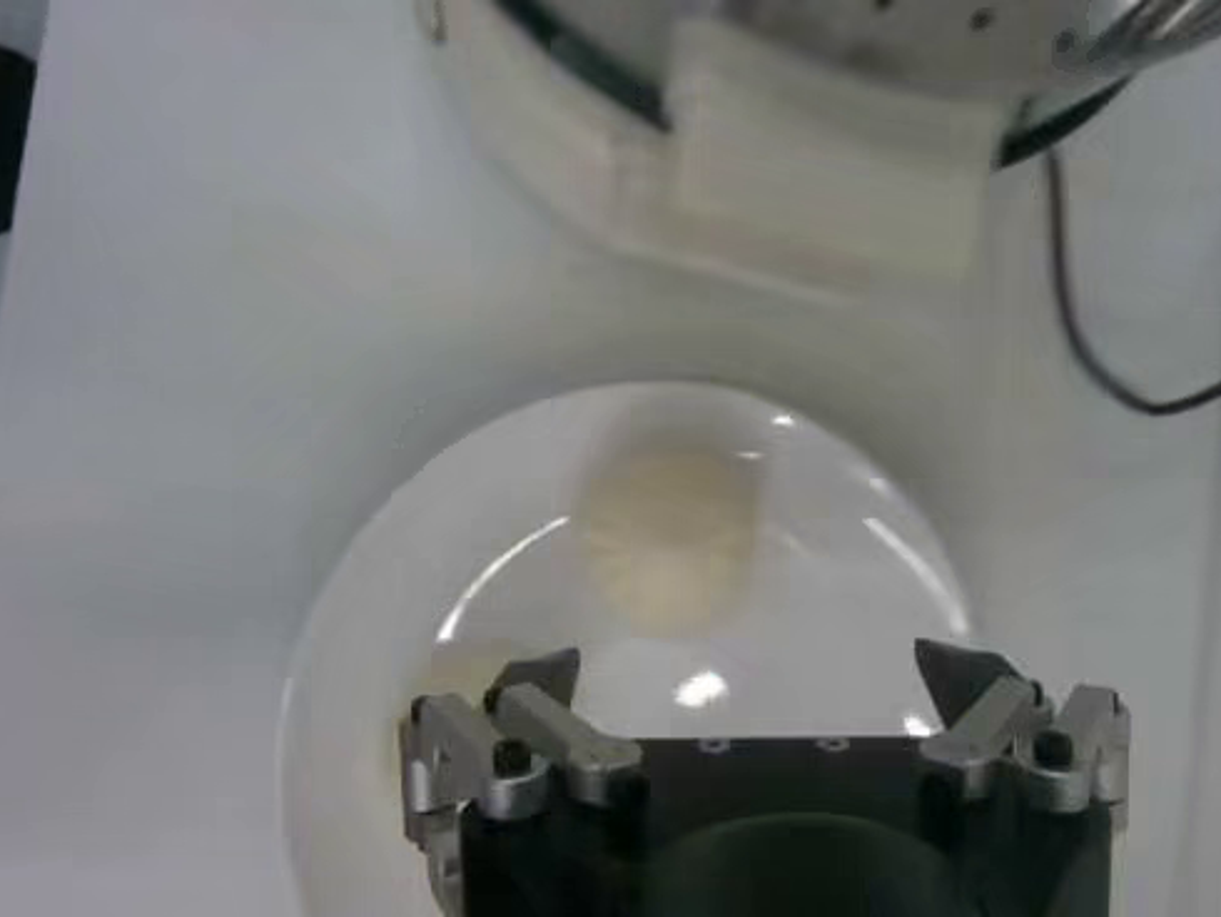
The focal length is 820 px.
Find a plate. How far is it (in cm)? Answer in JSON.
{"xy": [469, 586], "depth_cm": 35.5}
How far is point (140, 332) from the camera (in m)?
0.333
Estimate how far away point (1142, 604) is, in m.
0.452
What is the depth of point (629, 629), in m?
0.376
